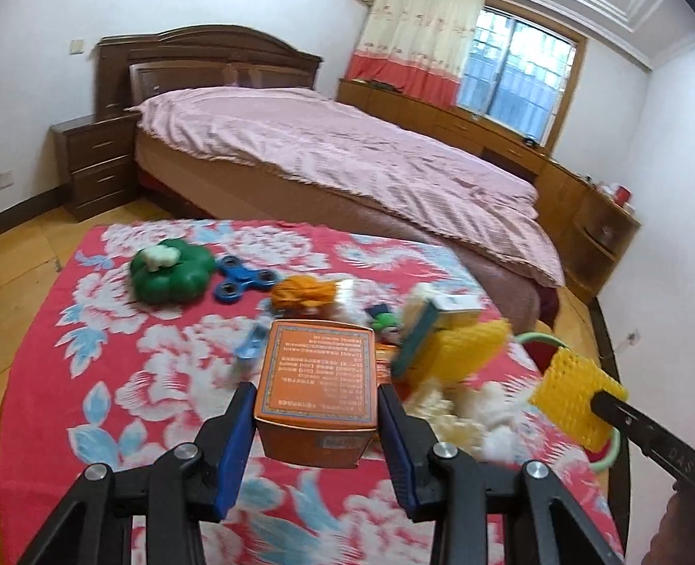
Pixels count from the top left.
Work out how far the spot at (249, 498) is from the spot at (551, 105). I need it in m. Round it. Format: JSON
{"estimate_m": 3.93}
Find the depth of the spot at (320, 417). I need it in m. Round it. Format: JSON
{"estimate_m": 0.10}
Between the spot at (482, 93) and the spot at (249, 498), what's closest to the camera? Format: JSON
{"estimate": "spot at (249, 498)"}
